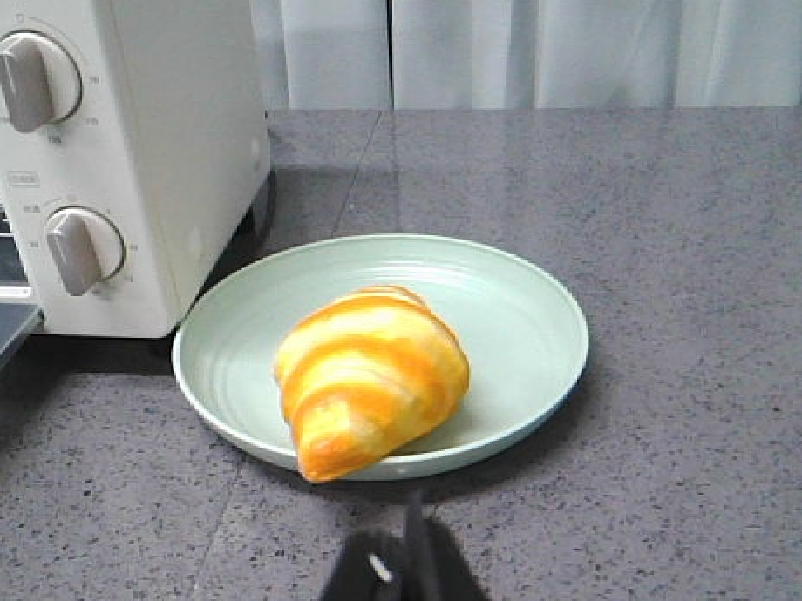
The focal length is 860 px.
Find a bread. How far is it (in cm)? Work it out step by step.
Pixel: (372, 371)
Opposite edges: (285, 416), (451, 333)
Size in the image = √((451 − 285)² + (416 − 333)²) = 186 px
Real size ≈ 7.6 cm
Distance = focal length × real size / size in the image = 860 × 7.6 / 186 = 35.1 cm
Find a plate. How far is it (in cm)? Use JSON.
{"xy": [518, 323], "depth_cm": 44.0}
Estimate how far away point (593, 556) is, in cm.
32.4
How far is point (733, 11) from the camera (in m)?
0.67
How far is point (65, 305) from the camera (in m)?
0.41
